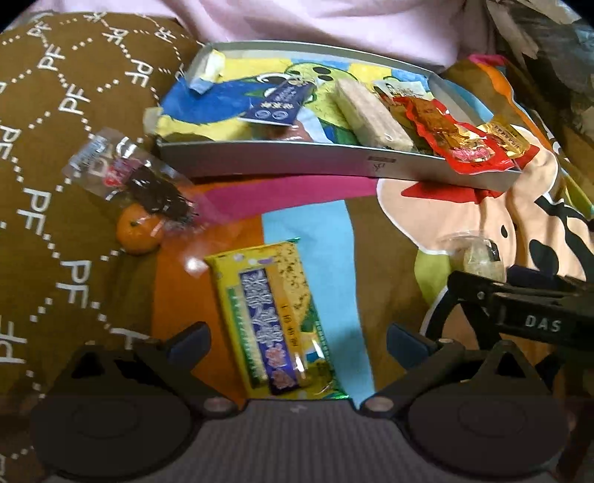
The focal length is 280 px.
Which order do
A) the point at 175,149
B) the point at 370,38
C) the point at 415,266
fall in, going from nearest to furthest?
the point at 175,149, the point at 415,266, the point at 370,38

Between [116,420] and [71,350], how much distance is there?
0.12 metres

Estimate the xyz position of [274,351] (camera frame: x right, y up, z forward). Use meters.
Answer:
(-0.013, -0.050, 0.140)

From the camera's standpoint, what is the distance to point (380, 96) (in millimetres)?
242

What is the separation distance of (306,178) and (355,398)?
0.525 ft

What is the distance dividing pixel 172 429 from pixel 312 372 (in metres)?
0.10

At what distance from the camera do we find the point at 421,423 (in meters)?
0.05

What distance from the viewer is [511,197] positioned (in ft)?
0.84

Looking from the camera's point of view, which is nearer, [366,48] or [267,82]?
[267,82]

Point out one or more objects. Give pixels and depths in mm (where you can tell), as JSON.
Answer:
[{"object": "small orange", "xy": [137, 234], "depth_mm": 158}, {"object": "yellow snack bar", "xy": [273, 320], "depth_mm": 146}, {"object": "pale wafer bar", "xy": [371, 113], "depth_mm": 216}, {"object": "brown patterned cushion", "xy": [56, 149]}, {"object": "grey tray", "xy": [297, 160], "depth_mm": 192}, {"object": "blue packet", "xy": [277, 102], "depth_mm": 214}]

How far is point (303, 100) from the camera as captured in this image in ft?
0.75

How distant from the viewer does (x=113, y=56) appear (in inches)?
6.49

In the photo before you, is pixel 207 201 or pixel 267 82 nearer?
pixel 207 201

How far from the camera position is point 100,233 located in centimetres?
15.8

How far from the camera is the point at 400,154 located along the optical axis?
19.1 centimetres

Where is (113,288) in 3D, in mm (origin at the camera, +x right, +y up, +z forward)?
(-118, -20, 146)

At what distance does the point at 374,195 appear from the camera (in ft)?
0.69

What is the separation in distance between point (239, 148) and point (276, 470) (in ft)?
0.59
